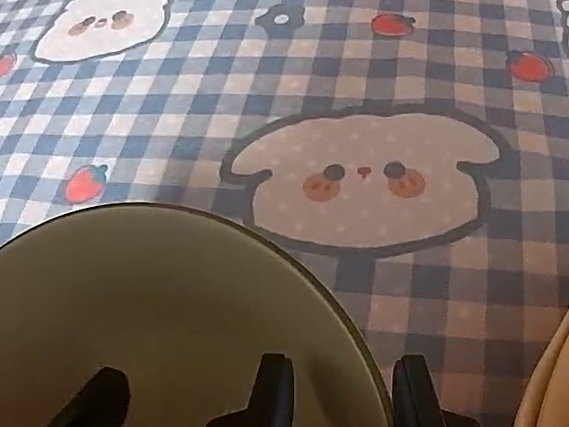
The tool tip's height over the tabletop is 0.06 meters.
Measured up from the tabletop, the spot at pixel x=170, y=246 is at 0.08 meters.
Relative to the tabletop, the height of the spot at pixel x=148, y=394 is 0.05 meters.
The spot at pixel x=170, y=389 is 0.05 meters above the tabletop.
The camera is 0.19 meters above the tabletop.
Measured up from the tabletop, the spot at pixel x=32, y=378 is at 0.07 meters.
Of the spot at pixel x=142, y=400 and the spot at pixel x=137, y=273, the spot at pixel x=142, y=400 is lower.
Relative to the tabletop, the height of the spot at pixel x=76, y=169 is 0.00 meters.
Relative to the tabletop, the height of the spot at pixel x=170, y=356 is 0.06 meters.
